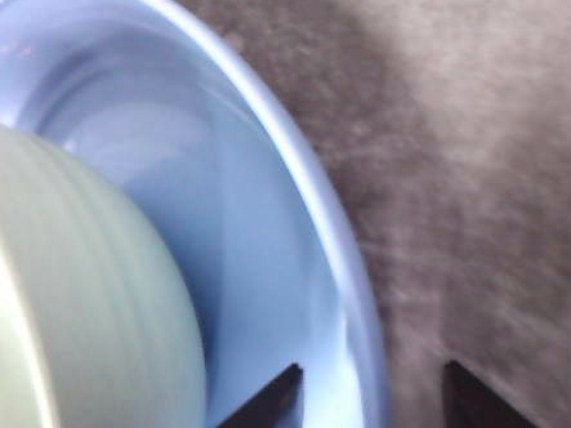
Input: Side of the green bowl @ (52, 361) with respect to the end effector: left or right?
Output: Left
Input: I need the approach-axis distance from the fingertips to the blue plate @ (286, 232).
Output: 0.7 inches
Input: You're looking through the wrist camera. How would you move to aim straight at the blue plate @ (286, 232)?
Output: Left 0.8 inches / up 1.1 inches
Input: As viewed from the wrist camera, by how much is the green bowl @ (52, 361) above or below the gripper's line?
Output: Up 0.7 inches
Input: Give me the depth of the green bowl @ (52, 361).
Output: 3.8 inches
